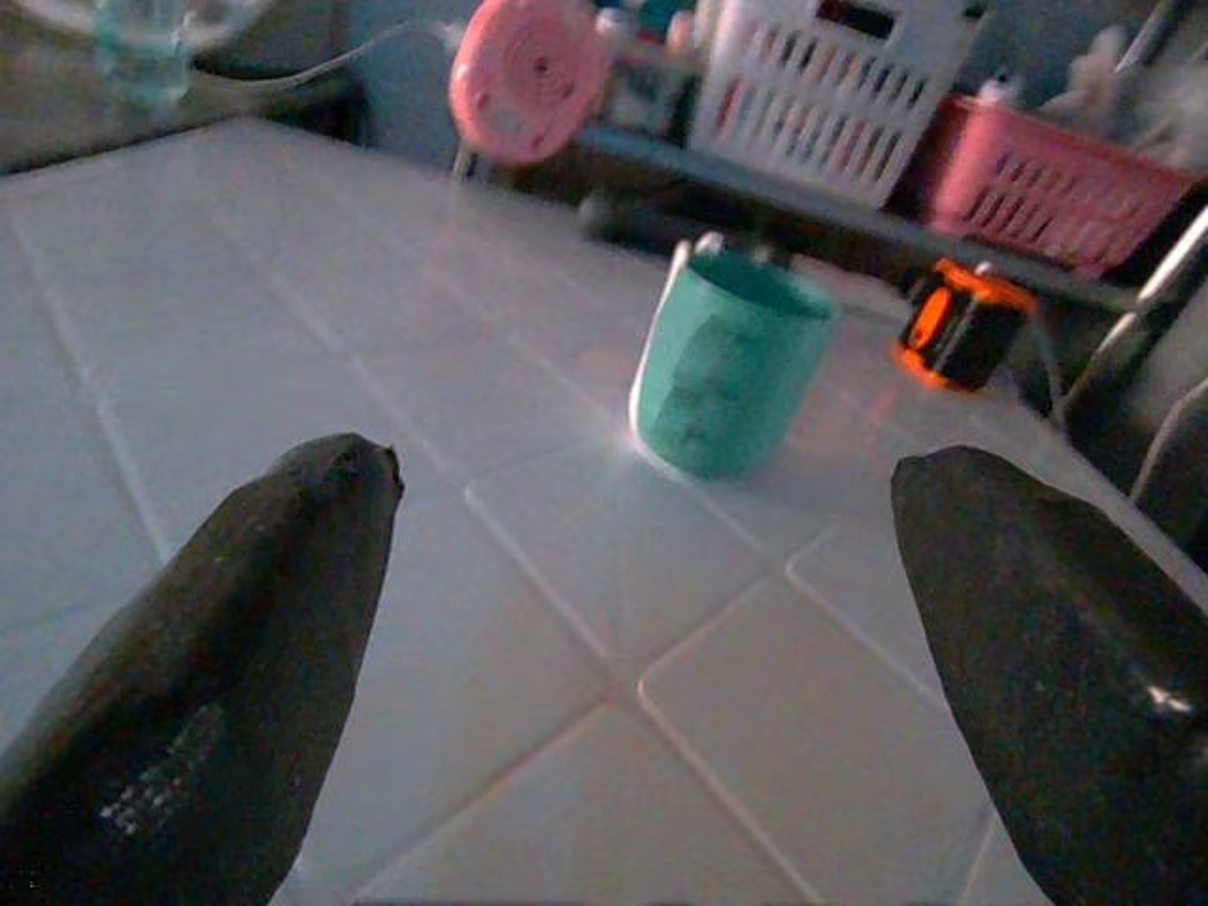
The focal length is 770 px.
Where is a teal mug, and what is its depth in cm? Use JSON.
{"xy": [740, 331], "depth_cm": 32.2}
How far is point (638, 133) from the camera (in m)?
0.75
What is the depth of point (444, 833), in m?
0.18
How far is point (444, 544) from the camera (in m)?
0.27
